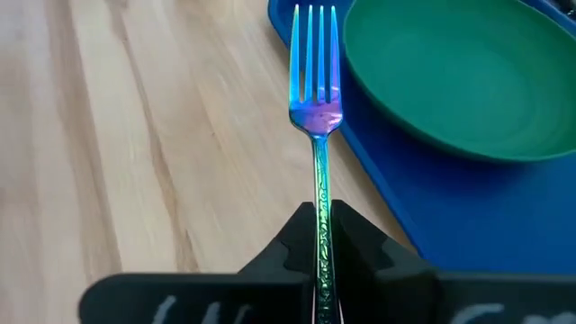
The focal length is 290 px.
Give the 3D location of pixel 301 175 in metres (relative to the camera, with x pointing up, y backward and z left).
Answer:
(-0.011, -0.240, -0.010)

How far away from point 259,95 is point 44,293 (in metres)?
0.22

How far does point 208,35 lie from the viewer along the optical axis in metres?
0.31

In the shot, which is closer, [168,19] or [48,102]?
[48,102]

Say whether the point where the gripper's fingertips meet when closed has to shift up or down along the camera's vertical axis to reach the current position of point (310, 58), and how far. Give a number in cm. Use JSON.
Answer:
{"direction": "up", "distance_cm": 6.5}

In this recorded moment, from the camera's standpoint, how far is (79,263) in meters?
0.19

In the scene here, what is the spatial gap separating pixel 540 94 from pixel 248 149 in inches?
11.56

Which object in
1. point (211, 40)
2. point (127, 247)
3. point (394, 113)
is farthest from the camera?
point (211, 40)

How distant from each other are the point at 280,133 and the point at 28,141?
0.669ft

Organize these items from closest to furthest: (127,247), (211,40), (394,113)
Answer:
(127,247), (394,113), (211,40)

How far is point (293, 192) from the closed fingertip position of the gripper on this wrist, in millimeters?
124

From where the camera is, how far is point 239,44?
1.015ft

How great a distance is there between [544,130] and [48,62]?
464 mm

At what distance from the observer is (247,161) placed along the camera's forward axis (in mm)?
242

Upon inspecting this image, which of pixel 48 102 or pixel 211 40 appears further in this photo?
pixel 211 40

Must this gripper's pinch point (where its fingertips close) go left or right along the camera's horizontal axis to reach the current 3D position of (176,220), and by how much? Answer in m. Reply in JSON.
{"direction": "left", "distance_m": 0.092}

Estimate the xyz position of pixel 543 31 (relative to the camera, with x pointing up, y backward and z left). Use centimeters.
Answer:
(14.3, -31.4, -27.6)

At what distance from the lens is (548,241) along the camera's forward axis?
23.0 centimetres

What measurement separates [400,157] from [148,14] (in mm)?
305

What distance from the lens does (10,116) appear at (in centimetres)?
24.2

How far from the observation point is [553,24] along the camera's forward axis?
1.015 ft

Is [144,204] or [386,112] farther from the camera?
[386,112]

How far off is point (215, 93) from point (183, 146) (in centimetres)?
6.3

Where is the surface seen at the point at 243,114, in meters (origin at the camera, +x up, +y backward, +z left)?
(0.044, -0.265, 0.041)

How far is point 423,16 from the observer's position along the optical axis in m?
0.34

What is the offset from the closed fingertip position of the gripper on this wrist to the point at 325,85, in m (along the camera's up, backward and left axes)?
(0.052, -0.019, -0.005)

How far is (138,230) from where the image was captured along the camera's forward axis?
0.21 metres
